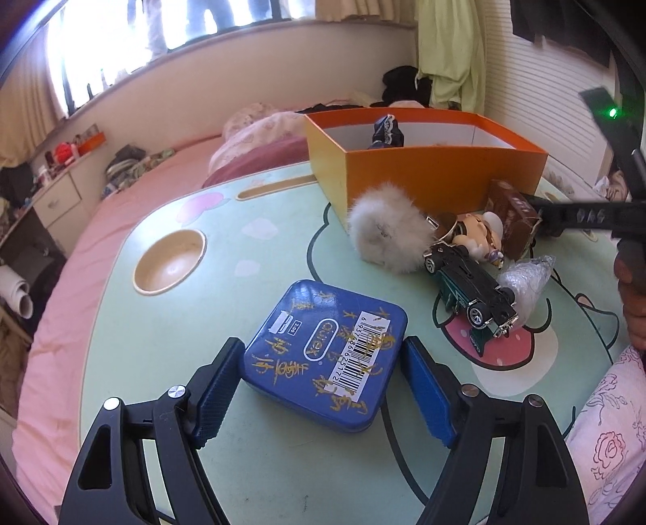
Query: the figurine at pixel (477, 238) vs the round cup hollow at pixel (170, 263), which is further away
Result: round cup hollow
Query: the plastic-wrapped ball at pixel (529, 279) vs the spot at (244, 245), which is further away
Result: spot at (244, 245)
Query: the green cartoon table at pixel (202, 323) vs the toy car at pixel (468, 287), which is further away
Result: green cartoon table
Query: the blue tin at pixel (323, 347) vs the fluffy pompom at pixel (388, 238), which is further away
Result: fluffy pompom
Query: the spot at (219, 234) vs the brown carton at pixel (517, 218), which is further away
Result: spot at (219, 234)
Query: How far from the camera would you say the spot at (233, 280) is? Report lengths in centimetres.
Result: 16.4
